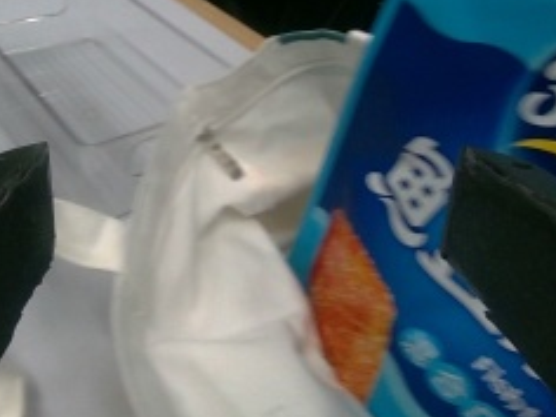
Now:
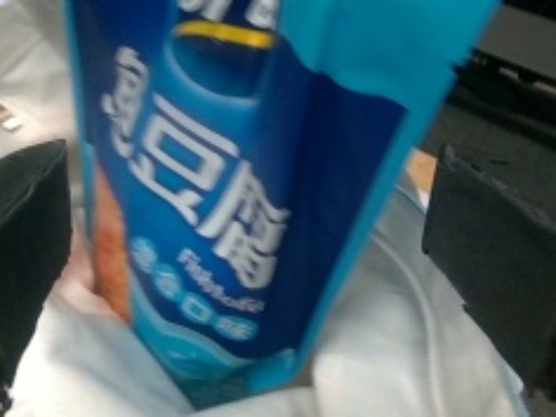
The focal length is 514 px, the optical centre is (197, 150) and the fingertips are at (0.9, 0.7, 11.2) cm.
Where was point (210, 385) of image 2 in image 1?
out of view
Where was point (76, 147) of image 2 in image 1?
[297, 207]
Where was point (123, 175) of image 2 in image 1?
[404, 264]
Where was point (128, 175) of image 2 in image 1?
[412, 265]
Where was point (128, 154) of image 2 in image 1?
[417, 244]
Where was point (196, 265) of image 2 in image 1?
[499, 377]
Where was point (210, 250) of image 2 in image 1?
[520, 367]
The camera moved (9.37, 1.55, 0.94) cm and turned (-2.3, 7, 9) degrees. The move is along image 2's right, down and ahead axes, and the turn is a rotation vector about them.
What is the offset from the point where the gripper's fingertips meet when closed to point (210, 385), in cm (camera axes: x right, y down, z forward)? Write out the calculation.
Match in image 1: out of view, so can't triangulate
Depth by eye ≈ 20.9 cm
Right of the camera = (x - centre x) × depth / focal length = (210 - 197) × 20.9 / 514 = 0.5 cm
Down from the camera = (y - centre y) × depth / focal length = (385 - 150) × 20.9 / 514 = 9.6 cm
Offset = (right, down, depth) - fingertips = (0.5, 9.6, 20.9) - (0.9, 0.7, 11.2) = (-0.4, 8.9, 9.7) cm
Between the fingers? no
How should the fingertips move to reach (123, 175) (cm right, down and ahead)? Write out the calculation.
Match in image 1: (404, 264)
Lens distortion: small
Without the rotation = (404, 264) rotated by (2.3, -7, -9) degrees = (346, 211)
Parallax in x = 346 - 123 = 223 px
Pixels from centre = 346 - 197 = 149 px
Depth = (focal length × move right - pixels from centre × move ahead) / parallax = (514 × 9.37 - 149 × 0.94) / 223 = (4816.18 - 140.06) / 223 = 4676.12 / 223 = 21.0 cm
Right of the camera = (x - centre x) × depth / focal length = (123 - 197) × 21.0 / 514 = -3.0 cm
Down from the camera = (y - centre y) × depth / focal length = (175 - 150) × 21.0 / 514 = 1.0 cm
Offset = (right, down, depth) - fingertips = (-3.0, 1.0, 21.0) - (0.9, 0.7, 11.2) = (-3.9, 0.3, 9.8) cm
Between the fingers? no
